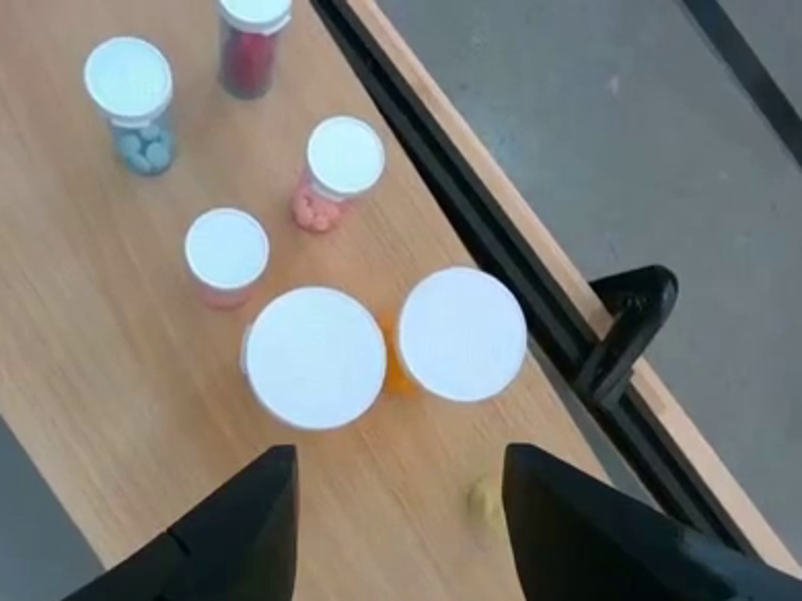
Give me the width of the white cap seen at (x=313, y=346), please.

Approx. 44 millimetres.

